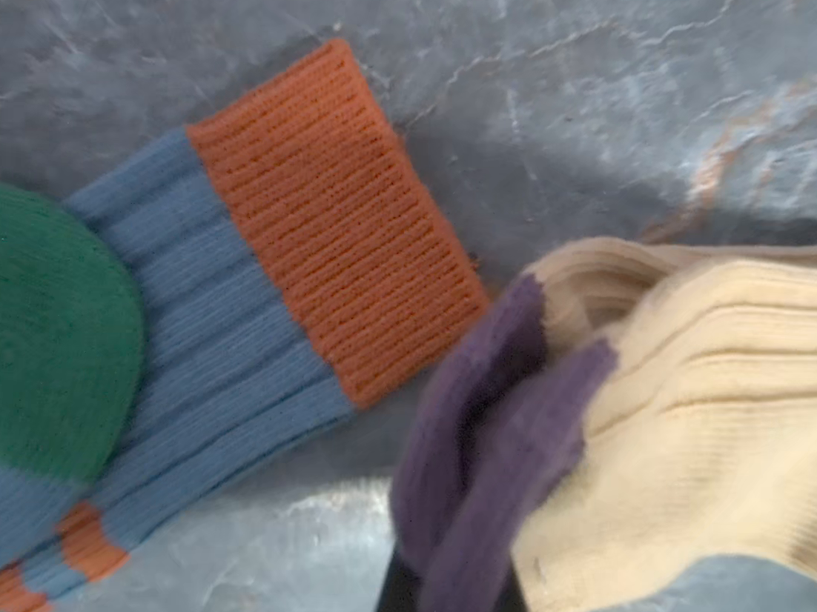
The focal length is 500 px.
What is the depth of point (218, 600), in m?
0.124
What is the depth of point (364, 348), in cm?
11.7
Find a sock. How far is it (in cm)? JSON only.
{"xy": [277, 232], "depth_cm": 11.4}
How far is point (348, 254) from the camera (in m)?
0.116
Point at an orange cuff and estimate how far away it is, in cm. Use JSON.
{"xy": [336, 216], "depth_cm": 11.6}
